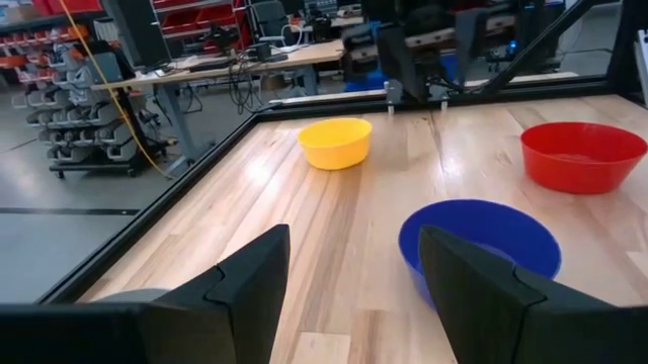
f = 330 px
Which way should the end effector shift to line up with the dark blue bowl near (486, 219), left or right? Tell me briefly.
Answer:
Looks like right.
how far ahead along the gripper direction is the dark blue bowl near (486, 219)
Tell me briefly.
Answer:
Approximately 177 millimeters.
